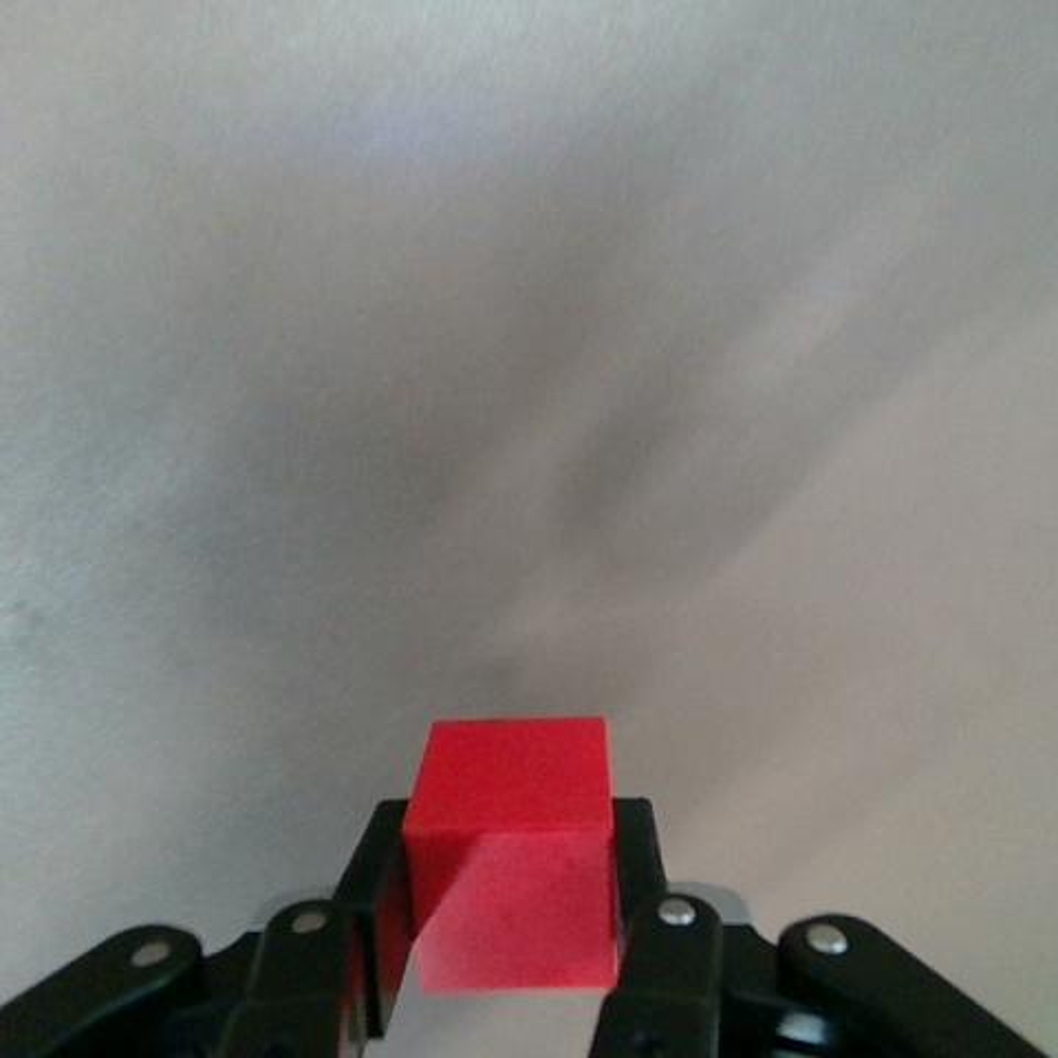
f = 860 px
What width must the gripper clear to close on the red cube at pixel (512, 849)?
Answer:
It's about 3.4 centimeters across.
